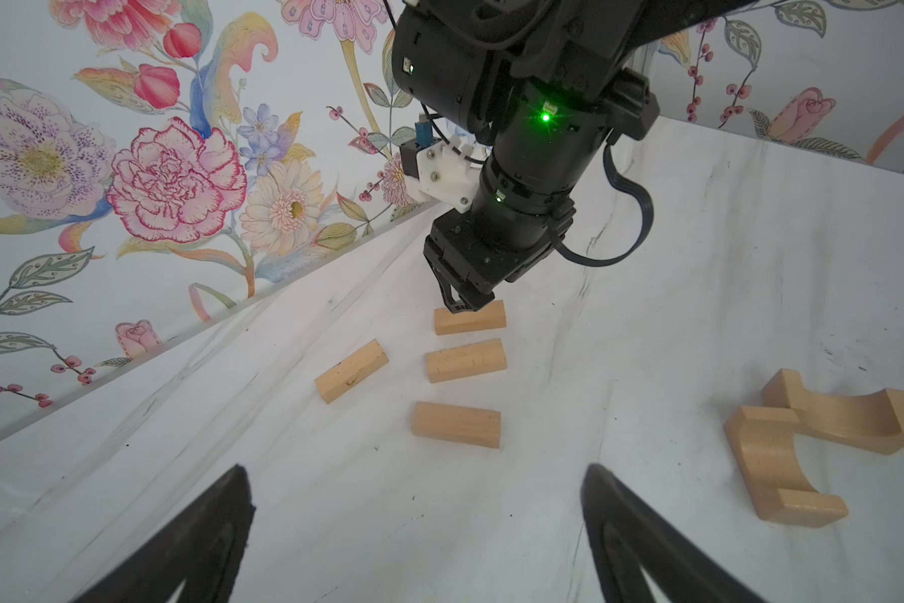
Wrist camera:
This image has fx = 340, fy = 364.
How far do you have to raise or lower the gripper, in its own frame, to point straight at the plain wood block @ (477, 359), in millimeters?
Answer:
Move the gripper 111 millimeters down.
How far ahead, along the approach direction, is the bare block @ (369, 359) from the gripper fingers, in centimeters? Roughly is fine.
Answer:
23 centimeters ahead.
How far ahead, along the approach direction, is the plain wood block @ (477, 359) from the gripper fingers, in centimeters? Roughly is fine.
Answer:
20 centimeters ahead.
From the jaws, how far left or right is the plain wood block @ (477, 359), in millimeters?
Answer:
Estimate: 61 millimeters right.
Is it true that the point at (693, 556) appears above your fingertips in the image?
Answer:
No.
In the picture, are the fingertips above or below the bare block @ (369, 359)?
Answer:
The fingertips appear below the bare block @ (369, 359) in the picture.
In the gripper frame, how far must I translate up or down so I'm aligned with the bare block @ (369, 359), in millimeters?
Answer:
Go 129 millimeters down.
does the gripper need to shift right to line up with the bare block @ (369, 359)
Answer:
no
